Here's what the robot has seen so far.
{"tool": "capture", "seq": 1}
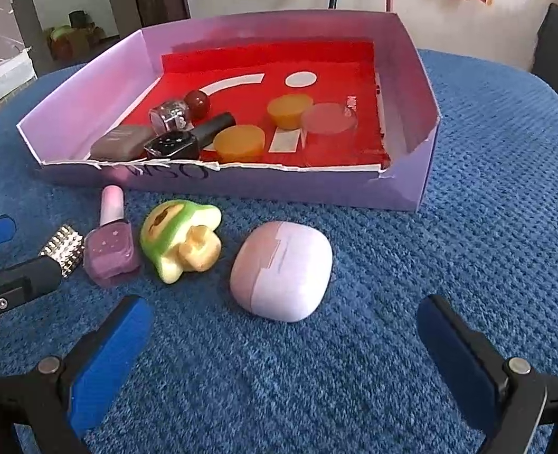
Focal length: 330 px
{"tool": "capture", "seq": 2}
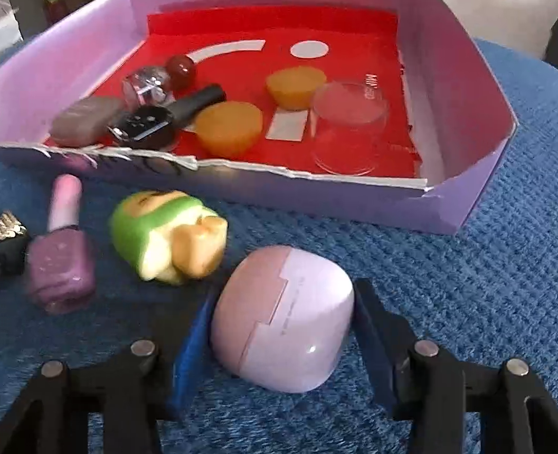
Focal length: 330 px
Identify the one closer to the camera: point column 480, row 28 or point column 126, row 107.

It looks like point column 126, row 107 is nearer.

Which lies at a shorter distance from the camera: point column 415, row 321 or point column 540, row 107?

Pretty sure it's point column 415, row 321.

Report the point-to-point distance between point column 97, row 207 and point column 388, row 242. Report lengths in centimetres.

About 15.1 cm.

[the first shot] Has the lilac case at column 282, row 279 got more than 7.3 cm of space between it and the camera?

yes

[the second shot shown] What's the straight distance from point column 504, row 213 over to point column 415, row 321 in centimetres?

My estimate is 8.6 cm.

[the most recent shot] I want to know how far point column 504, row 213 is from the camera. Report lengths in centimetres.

Point column 504, row 213 sits about 14.5 cm away.

